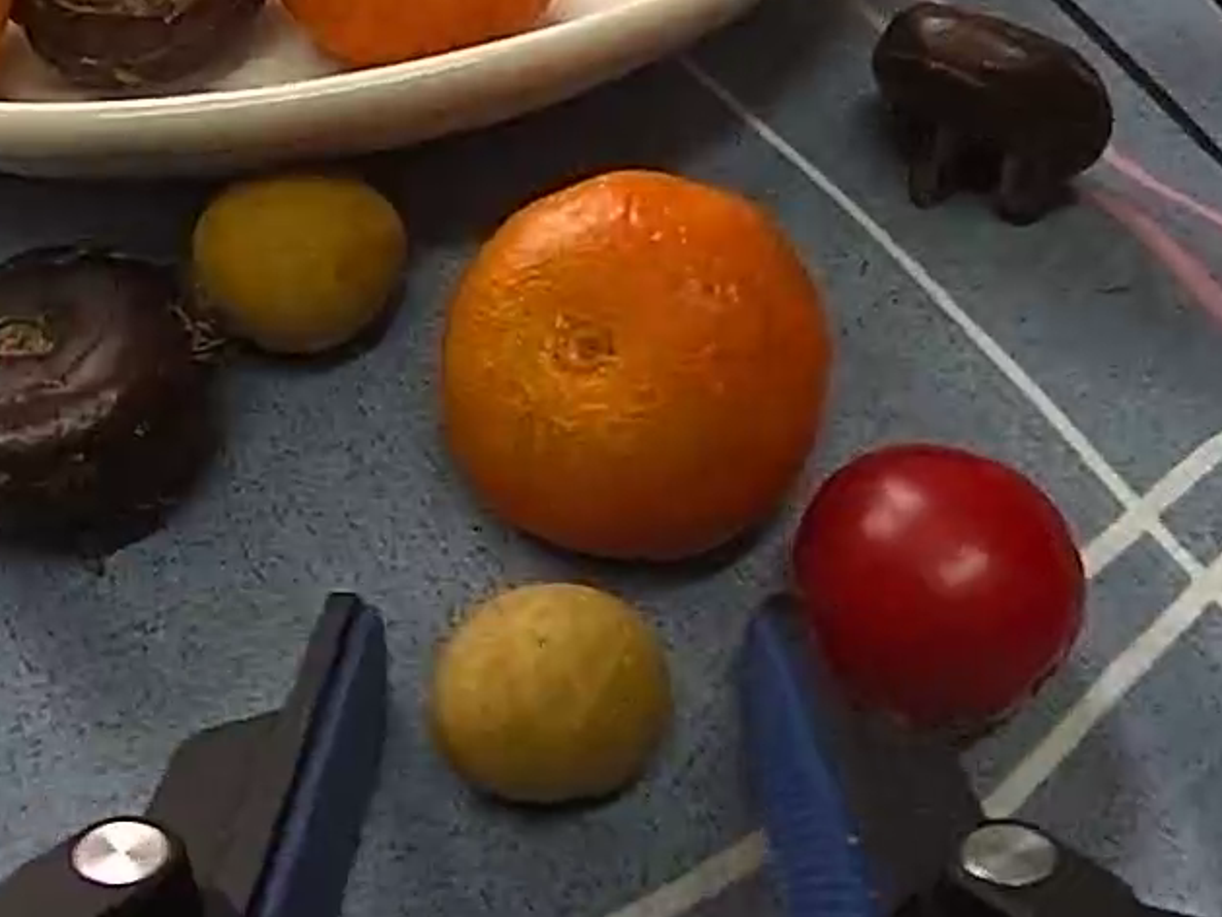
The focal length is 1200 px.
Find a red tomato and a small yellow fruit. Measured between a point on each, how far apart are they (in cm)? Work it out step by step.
Red tomato: pixel (941, 587), depth ≈ 11.2 cm
Small yellow fruit: pixel (548, 694), depth ≈ 11.1 cm
Offset across the image ≈ 4.0 cm
Depth offset = 11.2 − 11.1 = 0.1 cm
Straight-line distance = √(offset across the image² + depth offset²) = √(4.0² + 0.1²) = 4.0 cm
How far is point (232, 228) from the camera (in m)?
0.142
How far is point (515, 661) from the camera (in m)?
0.112
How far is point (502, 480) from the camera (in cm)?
12.7
